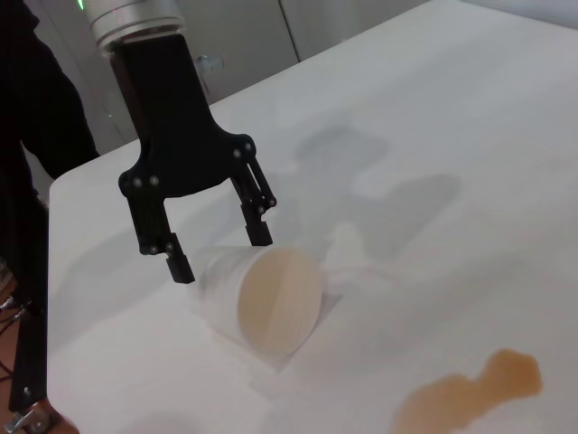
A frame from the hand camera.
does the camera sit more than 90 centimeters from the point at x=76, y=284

No

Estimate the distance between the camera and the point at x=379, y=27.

78.3 centimeters

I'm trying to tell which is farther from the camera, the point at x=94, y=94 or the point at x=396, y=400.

The point at x=94, y=94

